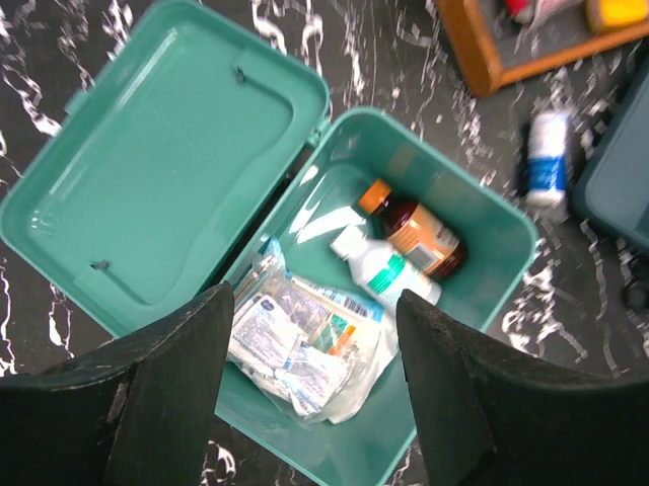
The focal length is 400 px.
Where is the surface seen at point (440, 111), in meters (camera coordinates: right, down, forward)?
(0.119, -0.130, 0.383)

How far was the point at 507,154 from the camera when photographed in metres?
0.386

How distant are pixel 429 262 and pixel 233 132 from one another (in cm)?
18.9

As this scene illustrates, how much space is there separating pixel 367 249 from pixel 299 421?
0.479 feet

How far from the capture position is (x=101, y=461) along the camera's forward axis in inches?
2.59

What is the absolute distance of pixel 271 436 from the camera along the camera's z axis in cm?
25.5

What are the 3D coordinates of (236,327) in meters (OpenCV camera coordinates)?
(-0.060, 0.061, 0.296)

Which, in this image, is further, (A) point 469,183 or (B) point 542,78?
(B) point 542,78

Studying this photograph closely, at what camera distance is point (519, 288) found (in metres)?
0.383

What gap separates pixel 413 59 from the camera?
1.255ft

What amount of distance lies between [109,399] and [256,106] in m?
0.254

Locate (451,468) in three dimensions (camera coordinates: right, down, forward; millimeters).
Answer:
(30, 49, 87)

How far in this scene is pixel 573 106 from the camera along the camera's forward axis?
39.1 cm

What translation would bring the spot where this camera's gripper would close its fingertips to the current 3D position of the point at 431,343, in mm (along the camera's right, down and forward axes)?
(31, 6, -47)

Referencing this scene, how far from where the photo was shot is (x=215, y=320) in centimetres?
12.7

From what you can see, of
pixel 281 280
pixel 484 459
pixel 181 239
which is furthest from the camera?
pixel 281 280

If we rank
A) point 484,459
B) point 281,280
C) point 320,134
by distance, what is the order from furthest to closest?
point 281,280 > point 320,134 > point 484,459

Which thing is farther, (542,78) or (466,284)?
(542,78)

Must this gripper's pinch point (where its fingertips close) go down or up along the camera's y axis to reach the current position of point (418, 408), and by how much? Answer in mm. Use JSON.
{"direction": "down", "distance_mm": 29}

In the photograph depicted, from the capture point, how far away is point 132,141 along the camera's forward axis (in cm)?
29.7

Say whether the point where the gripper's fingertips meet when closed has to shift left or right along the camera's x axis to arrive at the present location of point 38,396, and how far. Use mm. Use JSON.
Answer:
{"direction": "left", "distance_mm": 32}

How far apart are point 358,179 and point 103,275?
227 mm

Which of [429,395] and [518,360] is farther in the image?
[429,395]

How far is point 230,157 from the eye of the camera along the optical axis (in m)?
0.283

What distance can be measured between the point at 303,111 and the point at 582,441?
0.252 meters

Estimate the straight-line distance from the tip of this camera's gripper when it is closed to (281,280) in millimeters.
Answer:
164

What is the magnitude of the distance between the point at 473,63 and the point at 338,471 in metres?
0.359
